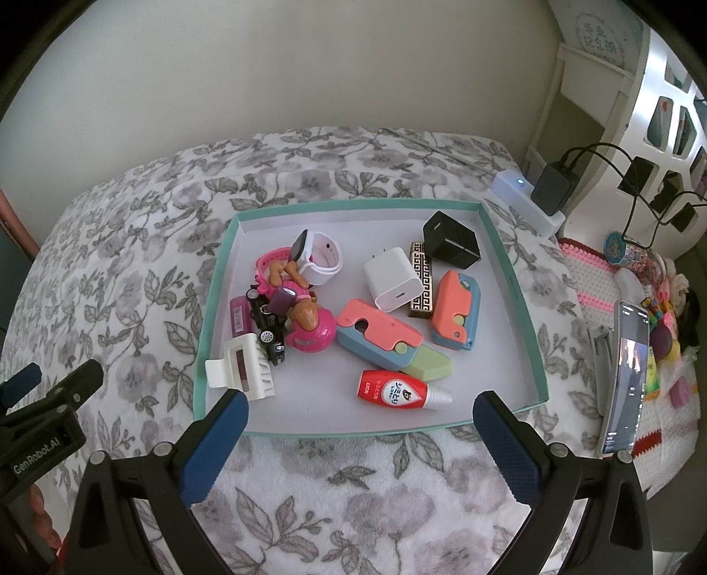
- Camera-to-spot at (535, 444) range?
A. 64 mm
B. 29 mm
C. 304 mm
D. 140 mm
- A. 64 mm
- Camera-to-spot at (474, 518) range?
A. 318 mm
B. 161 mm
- B. 161 mm
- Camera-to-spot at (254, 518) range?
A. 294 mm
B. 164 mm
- B. 164 mm
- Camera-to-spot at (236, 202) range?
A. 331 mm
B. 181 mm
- A. 331 mm
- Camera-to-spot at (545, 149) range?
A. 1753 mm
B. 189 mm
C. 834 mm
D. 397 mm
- D. 397 mm
